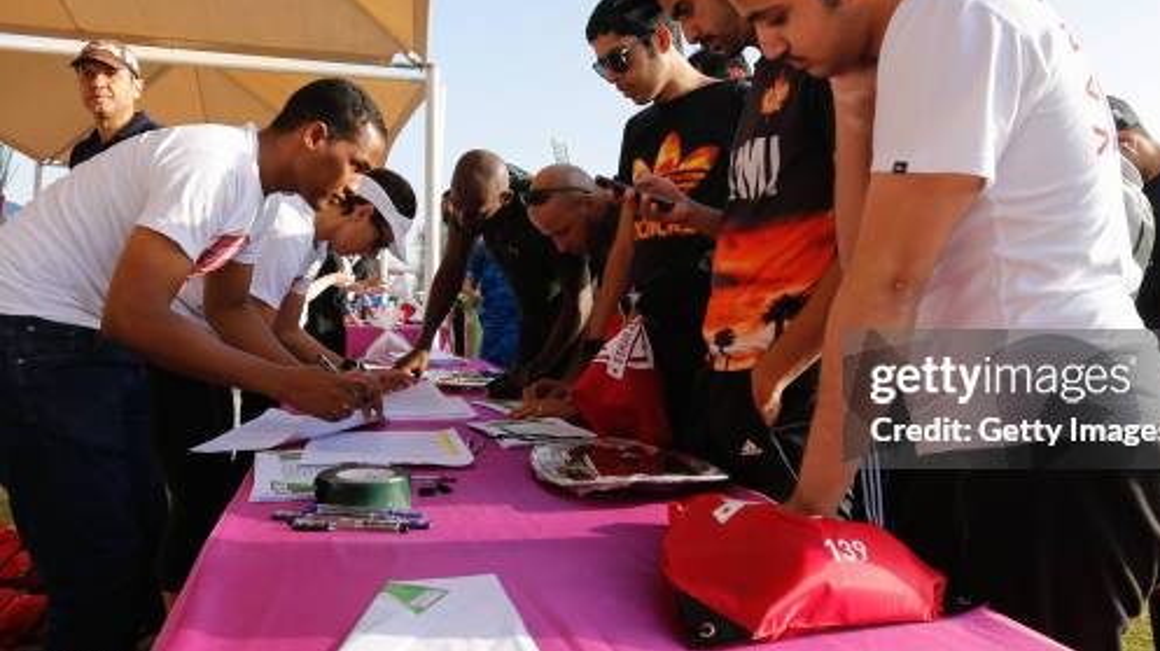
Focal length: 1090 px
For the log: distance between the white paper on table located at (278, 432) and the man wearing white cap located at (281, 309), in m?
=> 1.16m
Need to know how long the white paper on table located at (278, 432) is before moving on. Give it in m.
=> 0.32m
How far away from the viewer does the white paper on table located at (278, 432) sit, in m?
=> 1.85m
